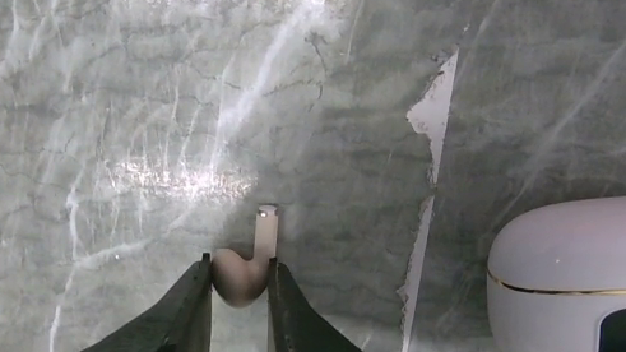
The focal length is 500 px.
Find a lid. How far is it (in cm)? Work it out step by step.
Pixel: (584, 245)
Edge pixels: (571, 202), (574, 290)
Span in the image = sqrt((574 - 571)^2 + (290 - 202)^2) = 88 px
Actual span ≈ 2.0 cm
Distance from the camera = focal length * actual span / span in the image = 500 * 2.0 / 88 = 11.4 cm
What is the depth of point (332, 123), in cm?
13.1
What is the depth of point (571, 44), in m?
0.111
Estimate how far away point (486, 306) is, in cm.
13.9
